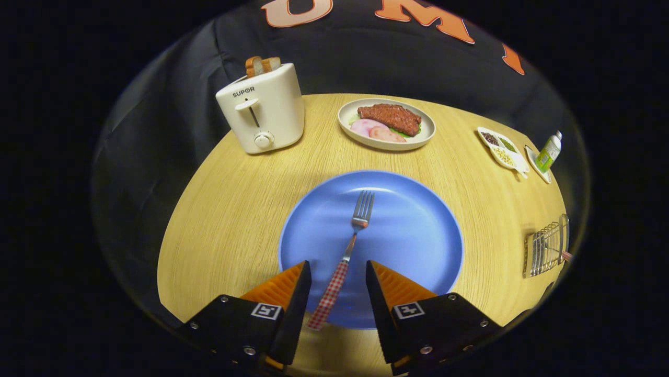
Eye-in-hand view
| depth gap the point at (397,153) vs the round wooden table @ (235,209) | 2 in. |
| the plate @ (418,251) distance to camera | 7 in. |
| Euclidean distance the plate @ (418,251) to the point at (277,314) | 7 in. |
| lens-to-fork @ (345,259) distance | 6 in. |
